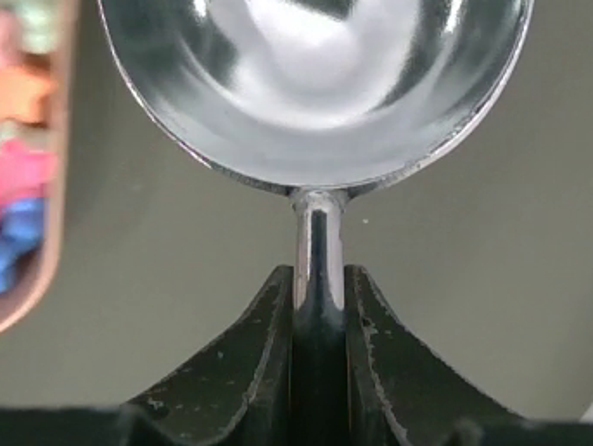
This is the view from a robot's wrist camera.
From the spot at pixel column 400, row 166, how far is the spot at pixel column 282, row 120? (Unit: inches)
0.8 inches.

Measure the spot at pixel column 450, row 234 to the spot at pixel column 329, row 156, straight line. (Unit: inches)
7.7 inches.

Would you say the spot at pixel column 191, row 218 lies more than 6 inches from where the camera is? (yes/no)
Yes.

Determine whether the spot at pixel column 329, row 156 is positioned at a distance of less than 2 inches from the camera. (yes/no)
No.

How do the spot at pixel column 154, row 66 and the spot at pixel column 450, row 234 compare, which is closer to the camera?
The spot at pixel column 154, row 66.

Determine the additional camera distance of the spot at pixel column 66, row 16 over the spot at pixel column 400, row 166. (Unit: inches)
3.1 inches.

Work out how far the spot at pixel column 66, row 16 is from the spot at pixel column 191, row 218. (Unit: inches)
3.7 inches.

